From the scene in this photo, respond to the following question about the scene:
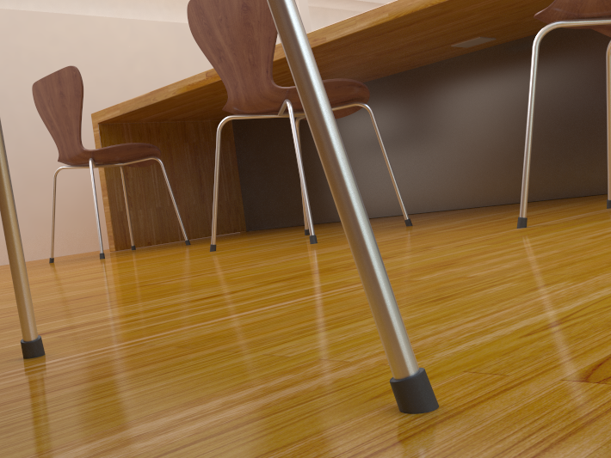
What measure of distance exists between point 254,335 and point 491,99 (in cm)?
227

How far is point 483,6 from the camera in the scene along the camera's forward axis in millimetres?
2027

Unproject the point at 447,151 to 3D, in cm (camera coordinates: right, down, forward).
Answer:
(53, -29, 285)

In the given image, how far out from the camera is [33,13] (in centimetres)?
373

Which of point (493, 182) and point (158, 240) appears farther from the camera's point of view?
point (158, 240)

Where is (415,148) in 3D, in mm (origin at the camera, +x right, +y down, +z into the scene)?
(427, -315, 2959)

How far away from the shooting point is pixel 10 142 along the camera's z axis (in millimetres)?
3608

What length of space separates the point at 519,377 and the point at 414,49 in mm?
2273

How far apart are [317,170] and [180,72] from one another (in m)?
1.34

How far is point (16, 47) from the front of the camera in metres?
3.66

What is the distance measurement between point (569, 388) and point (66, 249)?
3659 mm

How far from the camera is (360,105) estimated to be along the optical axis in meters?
2.07

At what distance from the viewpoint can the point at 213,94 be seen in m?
2.90

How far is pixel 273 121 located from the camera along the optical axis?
3.55 m

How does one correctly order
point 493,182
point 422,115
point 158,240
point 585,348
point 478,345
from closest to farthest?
point 585,348 → point 478,345 → point 493,182 → point 422,115 → point 158,240

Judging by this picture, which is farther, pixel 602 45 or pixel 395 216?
pixel 395 216

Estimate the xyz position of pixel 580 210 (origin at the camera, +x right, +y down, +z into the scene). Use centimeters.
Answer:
(63, -4, 173)

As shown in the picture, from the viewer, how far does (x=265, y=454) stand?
304 mm

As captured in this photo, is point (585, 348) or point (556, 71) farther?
point (556, 71)

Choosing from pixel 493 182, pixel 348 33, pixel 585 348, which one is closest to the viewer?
pixel 585 348

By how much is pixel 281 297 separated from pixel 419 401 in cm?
49

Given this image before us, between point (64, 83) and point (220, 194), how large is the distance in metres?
1.13

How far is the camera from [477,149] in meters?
2.75
